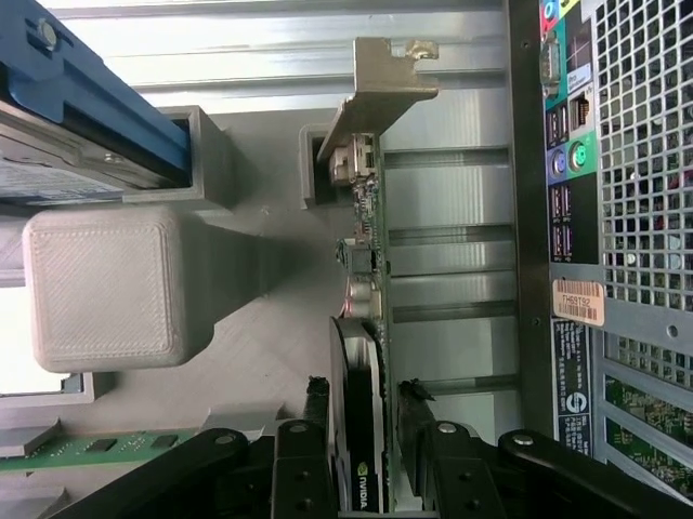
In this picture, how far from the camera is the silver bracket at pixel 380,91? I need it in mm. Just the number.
93
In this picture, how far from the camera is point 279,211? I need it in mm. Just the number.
212
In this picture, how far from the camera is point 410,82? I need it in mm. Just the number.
93
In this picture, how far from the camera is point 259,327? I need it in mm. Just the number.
214
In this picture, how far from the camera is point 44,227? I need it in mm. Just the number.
71
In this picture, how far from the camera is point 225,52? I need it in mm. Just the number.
214
